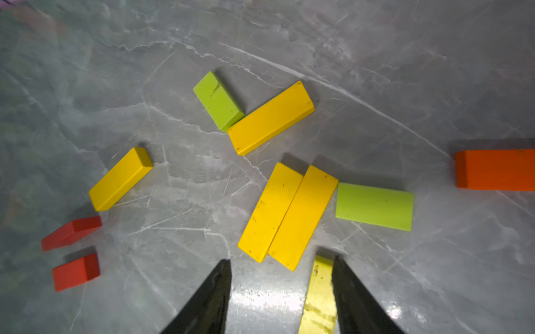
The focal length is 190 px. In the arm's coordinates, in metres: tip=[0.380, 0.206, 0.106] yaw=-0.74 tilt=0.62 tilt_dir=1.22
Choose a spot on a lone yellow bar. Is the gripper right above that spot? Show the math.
Lone yellow bar: at (318, 292)
Going straight down, the gripper lands at: (299, 231)
Gap right in the image ≈ 0.016 m
Gap up in the image ≈ -0.049 m
Image right, in the arm's axes = (cos(yaw), sin(yaw)) = (cos(-0.74), sin(-0.74)) = (0.738, -0.674)
Image up, in the arm's axes = (-sin(yaw), cos(yaw)) = (0.674, 0.738)
Move = gap right × image right + gap up × image up = 0.016 × (0.738, -0.674) + (-0.049) × (0.674, 0.738) = (-0.021, -0.047) m
Target = tip + move = (0.380, 0.206) + (-0.021, -0.047) = (0.359, 0.159) m
Distance to move = √((-0.021)² + (-0.047)²) = 0.051 m
Lined up (within 0.02 m)? 0.051 ≥ 0.02, so no
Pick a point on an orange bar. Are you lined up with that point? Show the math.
Orange bar: at (495, 169)
Going straight down, the gripper lands at: (299, 231)
Gap right in the image ≈ 0.151 m
Gap up in the image ≈ 0.051 m
Image right, in the arm's axes = (cos(yaw), sin(yaw)) = (cos(-0.74), sin(-0.74)) = (0.738, -0.674)
Image up, in the arm's axes = (-sin(yaw), cos(yaw)) = (0.674, 0.738)
Move = gap right × image right + gap up × image up = 0.151 × (0.738, -0.674) + 0.051 × (0.674, 0.738) = (0.146, -0.064) m
Target = tip + move = (0.380, 0.206) + (0.146, -0.064) = (0.526, 0.142) m
Distance to move = √(0.146² + (-0.064)²) = 0.159 m
Lined up (within 0.02 m)? 0.159 ≥ 0.02, so no
